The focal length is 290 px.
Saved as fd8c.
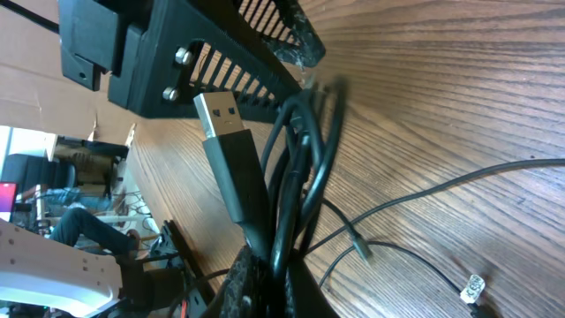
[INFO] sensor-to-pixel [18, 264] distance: 27.7 cm.
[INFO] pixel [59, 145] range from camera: 335.5 cm.
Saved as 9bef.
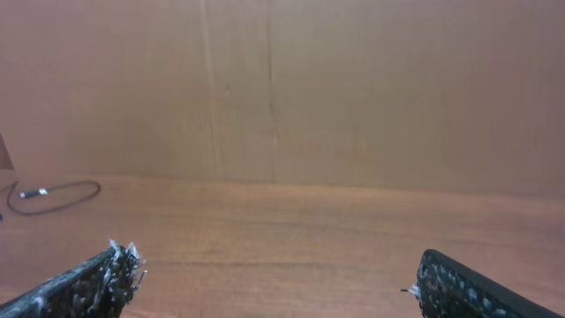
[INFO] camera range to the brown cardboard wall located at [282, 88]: 59.8 cm.
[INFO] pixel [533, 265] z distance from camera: 38.1 cm.
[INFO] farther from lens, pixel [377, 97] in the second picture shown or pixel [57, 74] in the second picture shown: Pixel [57, 74] in the second picture shown.
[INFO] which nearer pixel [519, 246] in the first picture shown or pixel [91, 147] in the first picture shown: Pixel [519, 246] in the first picture shown.
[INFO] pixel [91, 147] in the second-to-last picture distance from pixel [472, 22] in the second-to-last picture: 411.8 cm.
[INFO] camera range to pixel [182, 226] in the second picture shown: 51.9 cm.
